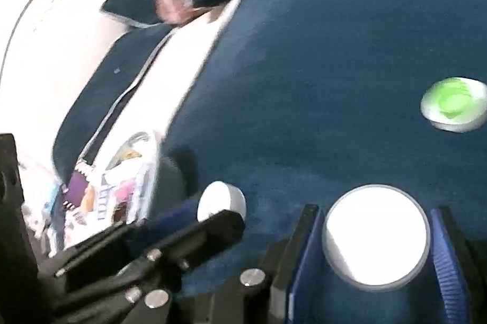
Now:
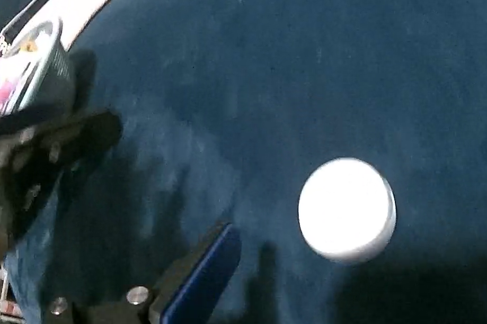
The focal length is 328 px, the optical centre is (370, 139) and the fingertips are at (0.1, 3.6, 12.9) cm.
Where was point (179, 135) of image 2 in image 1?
[288, 176]
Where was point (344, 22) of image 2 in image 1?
[382, 62]
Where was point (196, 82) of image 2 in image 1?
[286, 141]
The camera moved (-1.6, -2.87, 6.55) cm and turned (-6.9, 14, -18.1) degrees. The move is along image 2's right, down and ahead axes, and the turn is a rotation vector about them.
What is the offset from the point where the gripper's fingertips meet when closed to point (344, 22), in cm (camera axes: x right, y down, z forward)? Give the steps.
Same point in image 1: (382, 62)
Lens distortion: too large to triangulate
Estimated depth ≈ 20.9 cm
Right of the camera ≈ -1.7 cm
Down from the camera ≈ -7.8 cm
From the fingertips = (right, down, depth) − fingertips = (-1.7, -7.8, 20.9) − (0.1, 3.6, 12.9) = (-1.8, -11.4, 8.0) cm
Between the fingers? no
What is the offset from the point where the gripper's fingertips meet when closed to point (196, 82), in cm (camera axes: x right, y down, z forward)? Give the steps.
Same point in image 1: (286, 141)
Lens distortion: too large to triangulate
Estimated depth ≈ 20.3 cm
Right of the camera ≈ -12.1 cm
Down from the camera ≈ -4.0 cm
From the fingertips = (right, down, depth) − fingertips = (-12.1, -4.0, 20.3) − (0.1, 3.6, 12.9) = (-12.2, -7.6, 7.4) cm
Between the fingers? no
